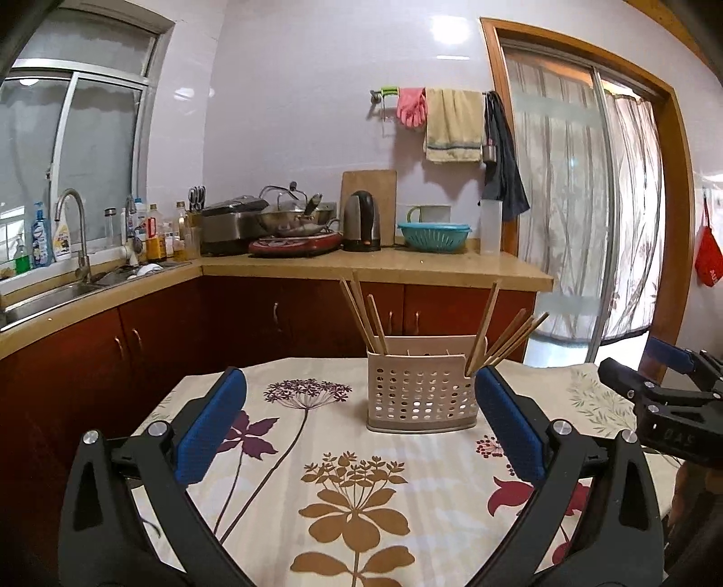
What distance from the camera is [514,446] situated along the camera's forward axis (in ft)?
0.230

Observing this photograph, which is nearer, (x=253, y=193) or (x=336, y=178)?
(x=336, y=178)

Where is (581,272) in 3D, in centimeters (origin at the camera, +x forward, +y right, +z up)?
(120.2, 124.0, 11.1)

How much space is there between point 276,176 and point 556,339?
181.9cm

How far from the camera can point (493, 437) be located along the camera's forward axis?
0.367m

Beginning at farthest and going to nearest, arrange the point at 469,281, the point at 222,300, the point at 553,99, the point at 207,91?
1. the point at 207,91
2. the point at 553,99
3. the point at 222,300
4. the point at 469,281

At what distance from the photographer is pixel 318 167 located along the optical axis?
4.158 feet

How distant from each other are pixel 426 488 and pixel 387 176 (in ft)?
3.889

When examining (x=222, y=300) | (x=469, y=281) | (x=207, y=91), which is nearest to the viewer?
(x=469, y=281)

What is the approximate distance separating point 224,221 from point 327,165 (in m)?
0.566

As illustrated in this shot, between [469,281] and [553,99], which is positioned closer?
[469,281]

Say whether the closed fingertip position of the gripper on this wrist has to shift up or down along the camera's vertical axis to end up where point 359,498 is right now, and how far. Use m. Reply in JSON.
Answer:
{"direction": "down", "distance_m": 0.226}

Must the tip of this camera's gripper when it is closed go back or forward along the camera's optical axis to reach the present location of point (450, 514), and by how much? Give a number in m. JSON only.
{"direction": "forward", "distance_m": 0.112}

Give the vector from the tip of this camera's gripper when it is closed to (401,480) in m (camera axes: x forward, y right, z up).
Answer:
(0.177, 0.054, -0.217)

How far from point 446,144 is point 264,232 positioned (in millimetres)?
859

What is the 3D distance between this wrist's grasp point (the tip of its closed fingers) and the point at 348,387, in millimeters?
432

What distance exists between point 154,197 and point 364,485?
1567mm

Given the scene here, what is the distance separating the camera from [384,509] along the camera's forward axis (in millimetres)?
262

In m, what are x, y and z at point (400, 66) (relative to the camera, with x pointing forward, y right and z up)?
(1.026, 0.194, 1.105)

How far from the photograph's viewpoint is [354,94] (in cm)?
112.3

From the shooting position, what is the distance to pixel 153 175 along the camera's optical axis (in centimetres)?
108.4

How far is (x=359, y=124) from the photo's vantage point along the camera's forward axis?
1.164 m

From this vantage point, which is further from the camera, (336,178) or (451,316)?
(336,178)

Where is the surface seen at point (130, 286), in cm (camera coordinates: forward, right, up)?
(59.5, -65.8, 1.4)

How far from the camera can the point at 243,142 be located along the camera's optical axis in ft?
4.348

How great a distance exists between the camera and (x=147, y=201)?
1080 mm

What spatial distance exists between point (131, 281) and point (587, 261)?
2.053m
